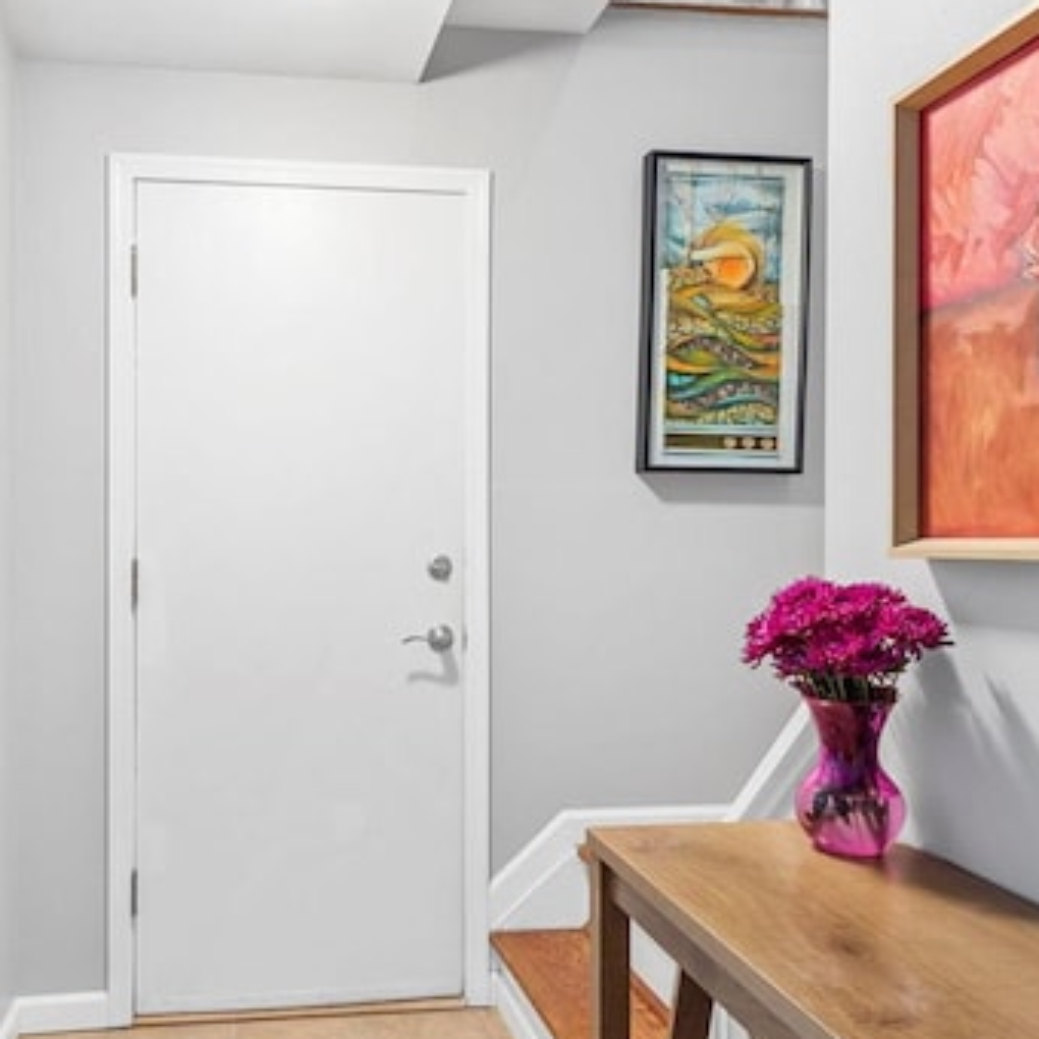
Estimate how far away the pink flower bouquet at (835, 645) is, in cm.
123.2
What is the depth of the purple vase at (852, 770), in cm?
124.2
